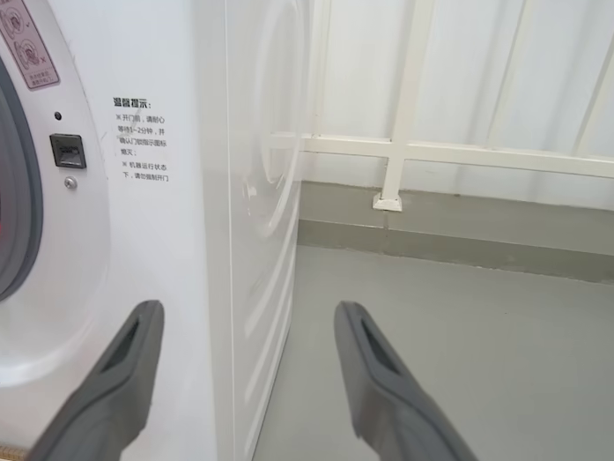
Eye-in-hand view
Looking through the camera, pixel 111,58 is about 226 mm away.
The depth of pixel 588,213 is 1302 mm.
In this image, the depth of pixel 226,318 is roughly 338 mm.
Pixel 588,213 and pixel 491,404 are 783 mm apart.
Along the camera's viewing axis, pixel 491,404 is 745 mm out.
